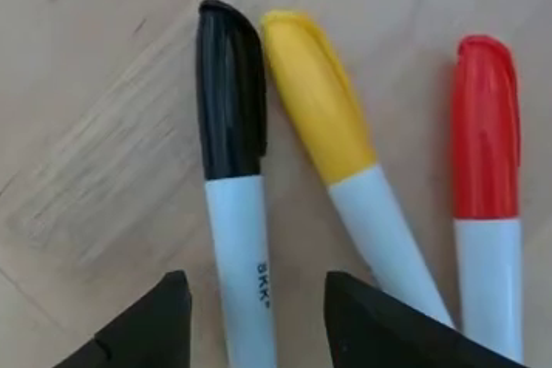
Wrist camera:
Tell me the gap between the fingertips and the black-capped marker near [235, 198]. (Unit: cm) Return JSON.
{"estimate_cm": 2.2}
